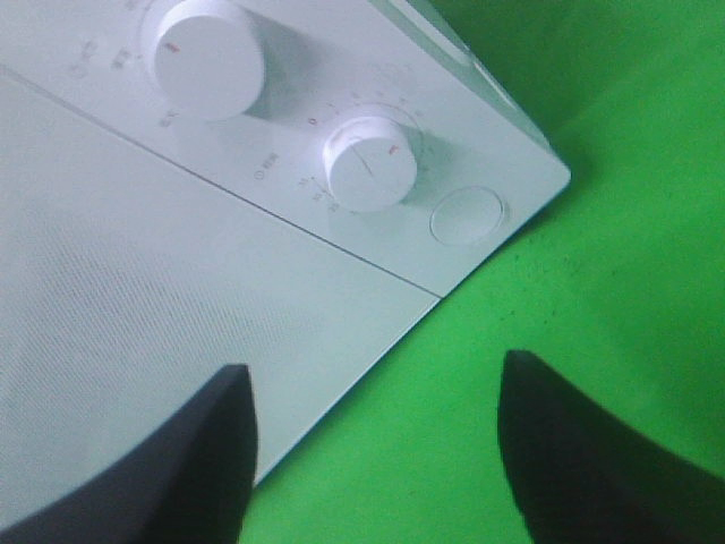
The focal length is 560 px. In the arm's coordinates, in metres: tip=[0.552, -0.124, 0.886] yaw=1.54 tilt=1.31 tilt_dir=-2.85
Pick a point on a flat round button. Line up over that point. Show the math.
Flat round button: pixel (465, 214)
Going straight down, the gripper lands at: (661, 543)
Offset right in the picture ≈ -0.015 m
Offset up in the picture ≈ 0.135 m
Picture right, in the arm's axes = (cos(yaw), sin(yaw)) = (cos(1.54), sin(1.54)) = (0.031, 1.000)
Picture up, in the arm's axes = (-sin(yaw), cos(yaw)) = (-1.000, 0.031)
Move = offset right × picture right + offset up × picture up = -0.015 × (0.031, 1.000) + 0.135 × (-1.000, 0.031) = (-0.135, -0.011) m
New position = tip + move = (0.552, -0.124) + (-0.135, -0.011) = (0.417, -0.135) m
Distance to move = √((-0.135)² + (-0.011)²) = 0.135 m
Lined up already (within 0.02 m)? 0.135 ≥ 0.02, so no
